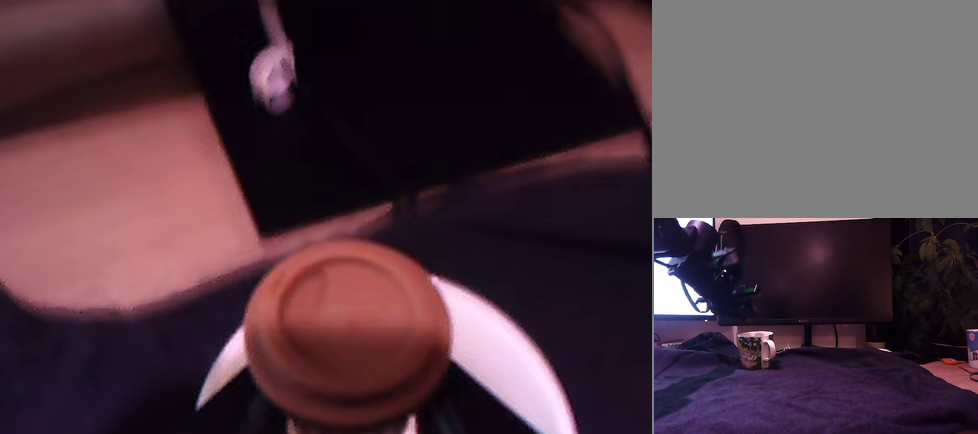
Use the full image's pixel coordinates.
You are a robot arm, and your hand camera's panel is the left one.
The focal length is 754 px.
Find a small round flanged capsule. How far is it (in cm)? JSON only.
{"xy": [349, 335], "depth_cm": 10.6}
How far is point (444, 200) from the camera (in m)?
0.264
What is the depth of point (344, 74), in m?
0.341
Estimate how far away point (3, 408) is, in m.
0.229
